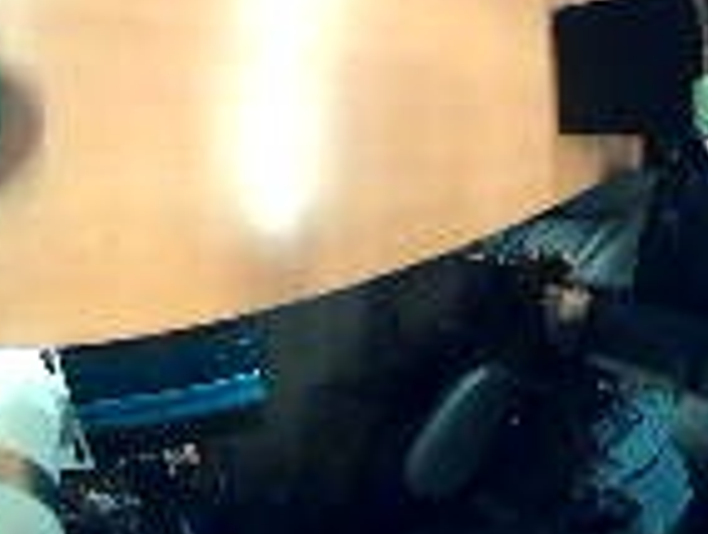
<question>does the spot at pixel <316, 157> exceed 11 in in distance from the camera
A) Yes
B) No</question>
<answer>A)</answer>
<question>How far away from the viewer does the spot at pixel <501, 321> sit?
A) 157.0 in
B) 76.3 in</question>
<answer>B)</answer>
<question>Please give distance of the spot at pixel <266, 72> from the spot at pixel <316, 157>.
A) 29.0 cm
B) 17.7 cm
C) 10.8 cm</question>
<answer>C)</answer>
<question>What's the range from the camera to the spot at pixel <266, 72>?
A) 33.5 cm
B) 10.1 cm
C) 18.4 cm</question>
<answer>A)</answer>
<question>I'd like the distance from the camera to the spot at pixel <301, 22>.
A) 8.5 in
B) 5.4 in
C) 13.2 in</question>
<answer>C)</answer>
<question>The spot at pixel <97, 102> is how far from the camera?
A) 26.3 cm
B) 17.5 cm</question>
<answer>A)</answer>
